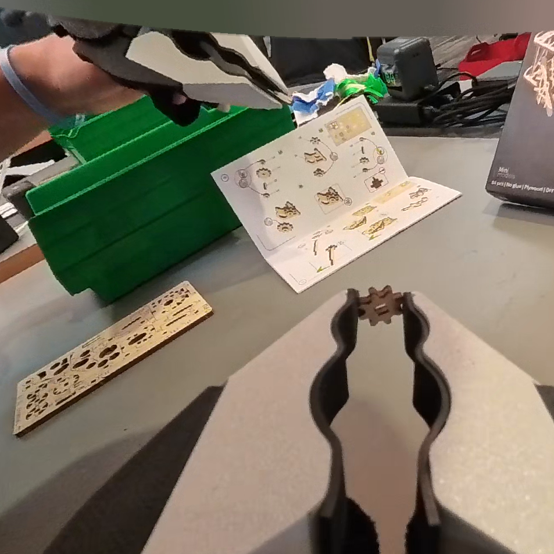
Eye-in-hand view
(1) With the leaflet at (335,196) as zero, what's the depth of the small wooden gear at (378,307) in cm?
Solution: -31.6 centimeters
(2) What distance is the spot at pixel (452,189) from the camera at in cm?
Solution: 40.6 centimeters
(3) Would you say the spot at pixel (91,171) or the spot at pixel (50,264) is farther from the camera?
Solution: the spot at pixel (91,171)
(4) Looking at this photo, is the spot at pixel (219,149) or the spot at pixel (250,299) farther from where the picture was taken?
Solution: the spot at pixel (219,149)
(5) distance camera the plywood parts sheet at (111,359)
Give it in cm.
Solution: 41.4 centimeters
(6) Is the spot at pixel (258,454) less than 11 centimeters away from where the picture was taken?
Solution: yes
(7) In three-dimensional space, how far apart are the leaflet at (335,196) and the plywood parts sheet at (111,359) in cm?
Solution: 24.1 centimeters
